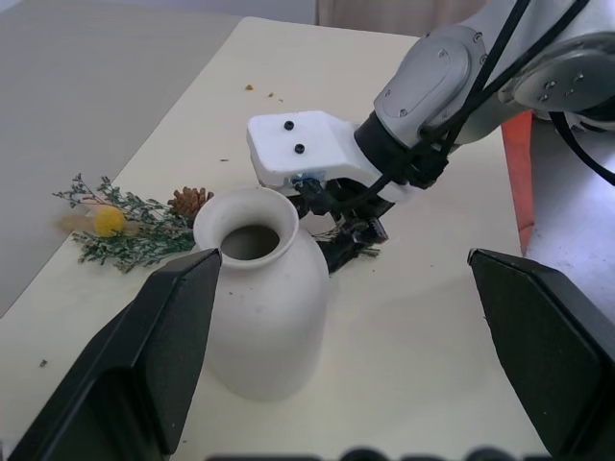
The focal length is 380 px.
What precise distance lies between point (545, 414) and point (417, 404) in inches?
7.83

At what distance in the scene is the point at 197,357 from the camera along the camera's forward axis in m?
0.08

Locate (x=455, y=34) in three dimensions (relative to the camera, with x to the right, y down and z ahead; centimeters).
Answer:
(7.9, -10.7, 20.2)

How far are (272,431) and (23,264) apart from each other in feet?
0.83

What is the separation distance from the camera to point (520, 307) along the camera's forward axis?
0.260 feet

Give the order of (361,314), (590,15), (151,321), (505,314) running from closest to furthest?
(151,321), (505,314), (590,15), (361,314)

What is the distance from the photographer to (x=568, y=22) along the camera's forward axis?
16.7 cm

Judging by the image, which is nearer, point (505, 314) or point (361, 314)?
point (505, 314)

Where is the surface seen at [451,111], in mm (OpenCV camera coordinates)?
(79, -67, 209)

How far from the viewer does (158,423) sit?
6.4cm

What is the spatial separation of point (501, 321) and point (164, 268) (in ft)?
0.25

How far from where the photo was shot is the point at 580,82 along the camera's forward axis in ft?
0.60

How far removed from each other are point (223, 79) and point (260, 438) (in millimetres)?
439

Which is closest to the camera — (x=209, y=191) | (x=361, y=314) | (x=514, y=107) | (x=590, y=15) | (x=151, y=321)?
(x=151, y=321)

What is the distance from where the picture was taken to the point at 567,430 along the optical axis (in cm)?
6.6

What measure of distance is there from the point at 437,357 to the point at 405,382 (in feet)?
0.10

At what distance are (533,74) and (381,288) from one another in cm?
18.2

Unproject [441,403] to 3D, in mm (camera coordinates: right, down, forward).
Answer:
(89, 115, 252)

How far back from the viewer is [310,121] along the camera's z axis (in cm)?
23.0

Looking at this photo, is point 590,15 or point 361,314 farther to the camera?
point 361,314

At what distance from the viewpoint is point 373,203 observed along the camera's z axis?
0.853 feet

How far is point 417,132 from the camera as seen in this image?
219 mm
